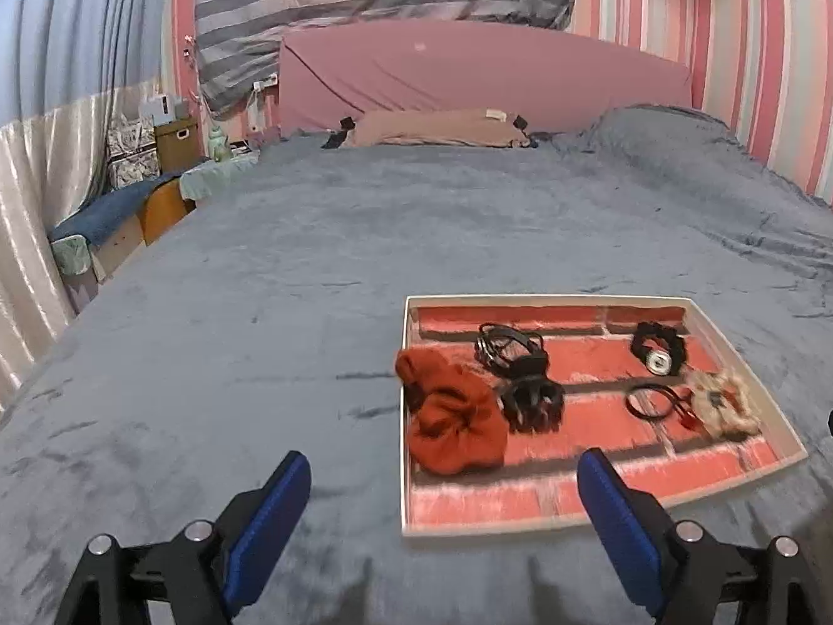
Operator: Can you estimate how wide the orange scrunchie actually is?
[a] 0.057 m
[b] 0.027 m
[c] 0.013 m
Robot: a
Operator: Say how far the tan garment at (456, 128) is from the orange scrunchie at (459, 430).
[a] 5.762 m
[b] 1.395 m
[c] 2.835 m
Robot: b
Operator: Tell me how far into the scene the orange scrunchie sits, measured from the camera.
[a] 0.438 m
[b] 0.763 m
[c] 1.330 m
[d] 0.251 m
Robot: d
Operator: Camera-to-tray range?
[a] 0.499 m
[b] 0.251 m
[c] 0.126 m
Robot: b
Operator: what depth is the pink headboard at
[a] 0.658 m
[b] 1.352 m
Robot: b
